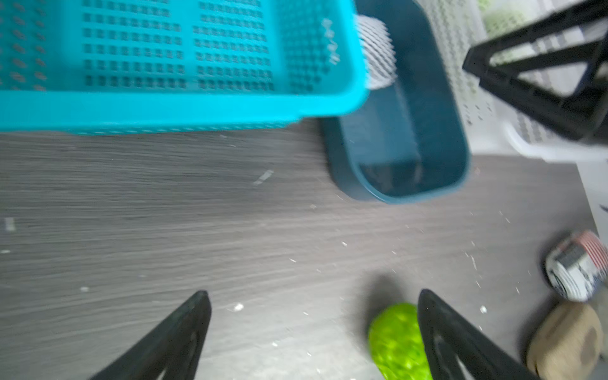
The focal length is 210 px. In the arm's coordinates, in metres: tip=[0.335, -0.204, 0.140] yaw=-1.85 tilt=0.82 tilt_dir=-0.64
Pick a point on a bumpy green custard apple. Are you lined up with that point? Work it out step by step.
Bumpy green custard apple: pixel (396, 338)
Where the gripper would land if lowered vertically: (265, 273)
Gap right in the image ≈ 0.111 m
Gap up in the image ≈ -0.050 m
Image right, in the arm's axes = (cos(yaw), sin(yaw)) = (cos(-1.85), sin(-1.85)) = (-0.276, -0.961)
Image up, in the arm's axes = (-sin(yaw), cos(yaw)) = (0.961, -0.276)
Move = gap right * image right + gap up * image up = 0.111 * (-0.276, -0.961) + (-0.050) * (0.961, -0.276) = (-0.079, -0.093) m
Target = tip + move = (0.335, -0.204) + (-0.079, -0.093) = (0.256, -0.297) m
Distance to move = sqrt((-0.079)^2 + (-0.093)^2) = 0.122 m
Lined up (within 0.02 m)? 0.122 >= 0.02, so no
